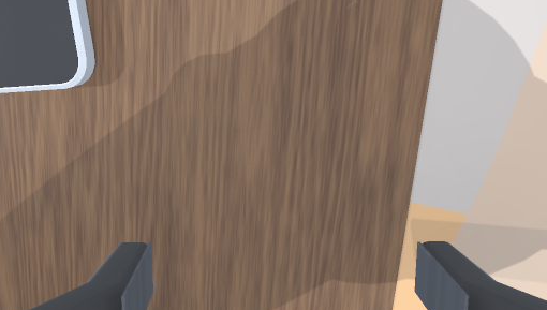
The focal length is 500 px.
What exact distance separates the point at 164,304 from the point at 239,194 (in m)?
0.06

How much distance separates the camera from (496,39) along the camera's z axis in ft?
0.45

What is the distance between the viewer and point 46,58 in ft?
0.53

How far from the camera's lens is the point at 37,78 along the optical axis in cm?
16.3

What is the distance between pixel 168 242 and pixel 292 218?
0.156ft

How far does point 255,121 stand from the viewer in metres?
0.16

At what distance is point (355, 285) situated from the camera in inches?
6.64

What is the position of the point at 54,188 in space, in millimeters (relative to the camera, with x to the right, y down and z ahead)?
(-83, 13, 185)

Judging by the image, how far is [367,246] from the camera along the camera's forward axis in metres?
0.16

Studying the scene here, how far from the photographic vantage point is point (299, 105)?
15.5 cm

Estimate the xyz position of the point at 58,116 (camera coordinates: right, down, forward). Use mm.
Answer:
(-78, -14, 175)

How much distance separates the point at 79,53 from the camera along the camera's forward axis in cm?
15.7

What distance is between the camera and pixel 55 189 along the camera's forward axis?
0.18 m

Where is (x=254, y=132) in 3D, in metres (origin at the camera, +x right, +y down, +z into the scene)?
(-0.006, -0.007, 0.161)
